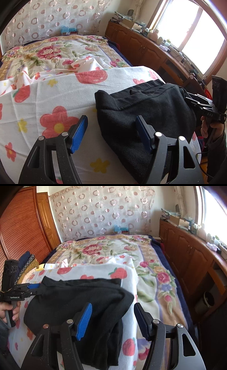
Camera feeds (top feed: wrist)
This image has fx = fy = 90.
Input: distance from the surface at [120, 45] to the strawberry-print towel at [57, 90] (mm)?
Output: 1623mm
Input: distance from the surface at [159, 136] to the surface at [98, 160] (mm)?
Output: 87mm
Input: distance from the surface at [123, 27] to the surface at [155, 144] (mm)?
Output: 1757mm
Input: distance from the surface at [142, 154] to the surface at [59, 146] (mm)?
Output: 99mm
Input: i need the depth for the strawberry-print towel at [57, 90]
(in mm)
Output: 139mm
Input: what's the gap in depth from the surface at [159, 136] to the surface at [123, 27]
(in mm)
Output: 1179mm
